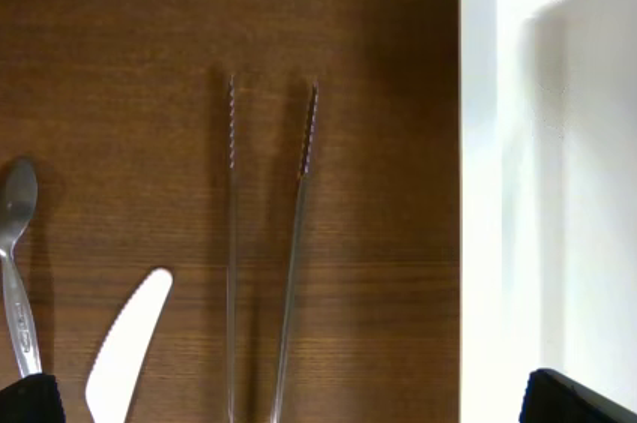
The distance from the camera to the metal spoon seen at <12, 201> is 23.4 centimeters.
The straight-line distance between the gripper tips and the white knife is 17.3 centimeters.
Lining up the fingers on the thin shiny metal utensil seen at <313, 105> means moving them 0.9 centimeters to the right and 1.8 centimeters up.
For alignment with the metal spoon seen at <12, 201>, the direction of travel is left.
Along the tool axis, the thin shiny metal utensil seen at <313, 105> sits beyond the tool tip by 17.9 centimeters.
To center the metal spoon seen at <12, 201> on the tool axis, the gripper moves 13.6 centimeters to the left and 2.0 centimeters down.
